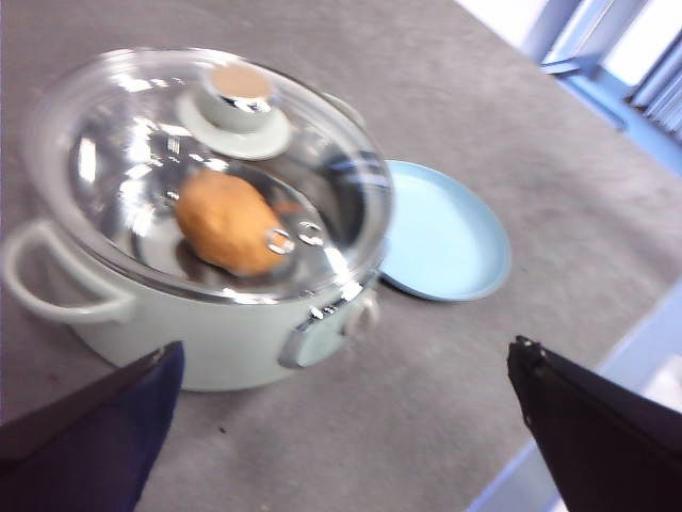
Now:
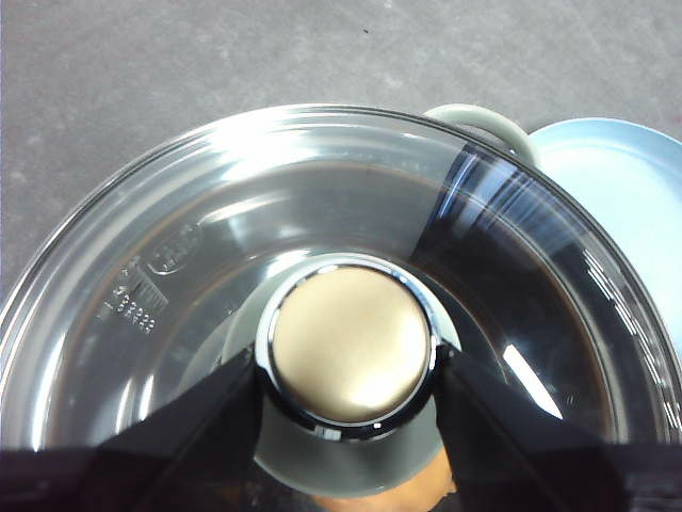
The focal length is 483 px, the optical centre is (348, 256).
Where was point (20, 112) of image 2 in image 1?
[53, 62]
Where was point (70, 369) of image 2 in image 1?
[89, 120]
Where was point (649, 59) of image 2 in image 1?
[467, 156]
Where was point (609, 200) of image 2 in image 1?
[422, 212]
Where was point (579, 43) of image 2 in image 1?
[426, 137]
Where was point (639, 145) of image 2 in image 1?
[447, 190]
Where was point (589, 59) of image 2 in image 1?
[430, 146]
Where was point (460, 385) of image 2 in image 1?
on the gripper
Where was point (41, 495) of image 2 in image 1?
on the gripper
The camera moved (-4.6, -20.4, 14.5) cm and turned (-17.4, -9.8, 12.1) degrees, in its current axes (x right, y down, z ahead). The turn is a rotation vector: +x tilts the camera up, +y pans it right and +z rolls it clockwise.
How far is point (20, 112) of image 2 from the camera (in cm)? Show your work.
Match in image 1: (53, 62)
Lens distortion: small
Corrected for the turn = (53, 62) rotated by (17.4, 9.8, -12.1) degrees = (70, -38)
Disparity in y = -38 - 112 = -150 px
Pixels from centre = -38 - 256 = -294 px
Depth = (focal length · move down - pixels from centre · move ahead) / disparity = (483 · (-20.4) - (-294) · 14.5) / (-150) = (-9853.2 - (-4263)) / (-150) = -5590.2 / (-150) = 37.3 cm
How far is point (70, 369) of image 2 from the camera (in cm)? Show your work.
Match in image 1: (89, 120)
Lens distortion: small
Corrected for the turn = (89, 120) rotated by (17.4, 9.8, -12.1) degrees = (125, 17)
Disparity in y = 17 - 369 = -352 px
Pixels from centre = 17 - 256 = -239 px
Depth = (focal length · move down - pixels from centre · move ahead) / disparity = (483 · (-20.4) - (-239) · 14.5) / (-352) = (-9853.2 - (-3465.5)) / (-352) = -6387.7 / (-352) = 18.1 cm
